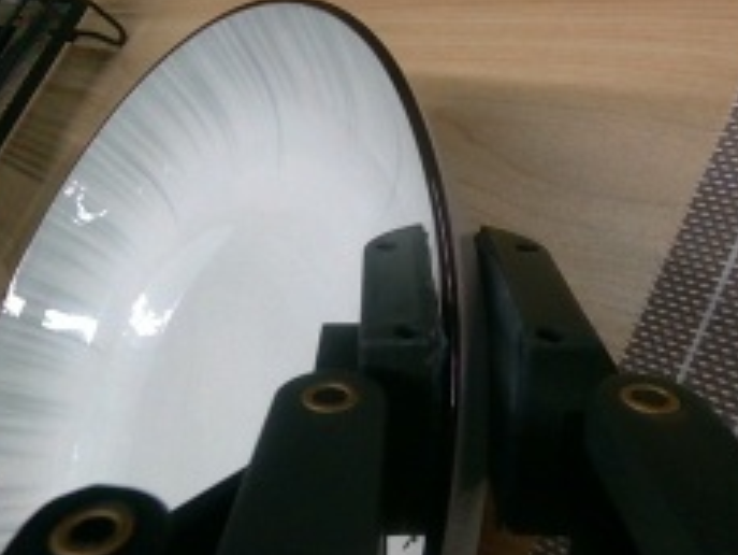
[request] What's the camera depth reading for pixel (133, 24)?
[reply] About 0.358m
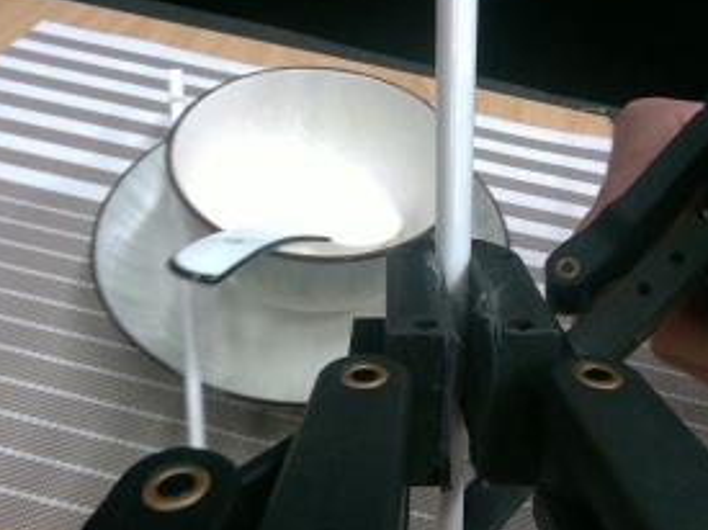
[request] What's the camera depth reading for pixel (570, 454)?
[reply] About 0.064m
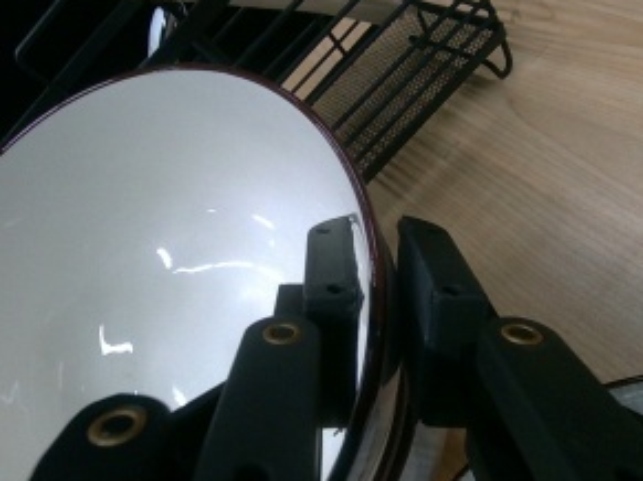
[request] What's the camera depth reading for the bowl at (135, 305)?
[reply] About 0.184m
